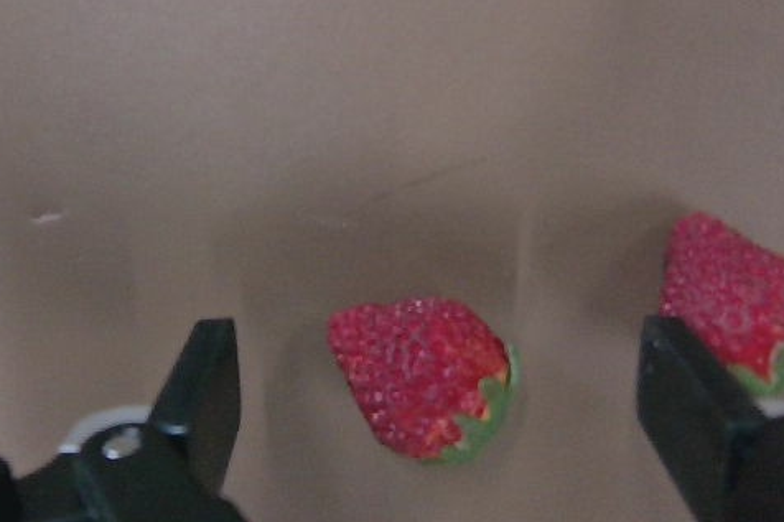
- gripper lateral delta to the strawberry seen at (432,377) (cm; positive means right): -0.2
